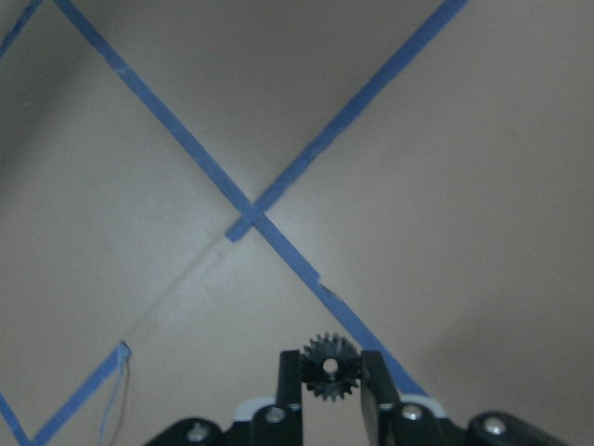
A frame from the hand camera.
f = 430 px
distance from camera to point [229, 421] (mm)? I'd estimate 258 mm.
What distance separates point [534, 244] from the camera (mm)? Approximately 212 mm.
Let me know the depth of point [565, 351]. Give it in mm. Roughly 206 mm from the viewpoint.
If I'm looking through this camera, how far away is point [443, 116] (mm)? Looks like 228 mm.
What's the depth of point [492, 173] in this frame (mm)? I'd estimate 219 mm.
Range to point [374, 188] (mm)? Depth: 237 mm.
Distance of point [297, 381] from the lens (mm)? It's about 134 mm away.
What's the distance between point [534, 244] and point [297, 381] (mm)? That's roughly 145 mm.
